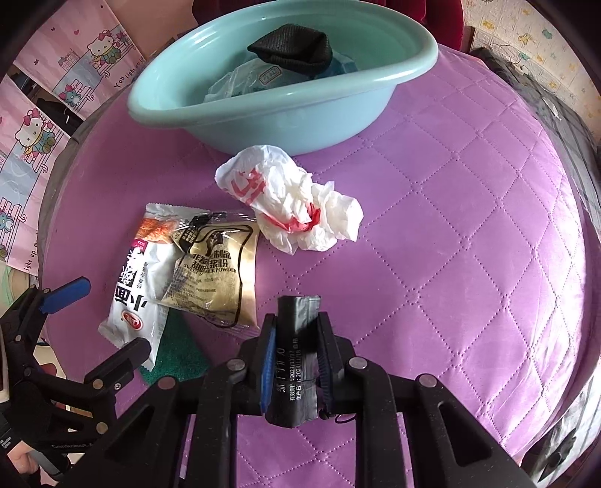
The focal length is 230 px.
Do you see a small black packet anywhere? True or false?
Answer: True.
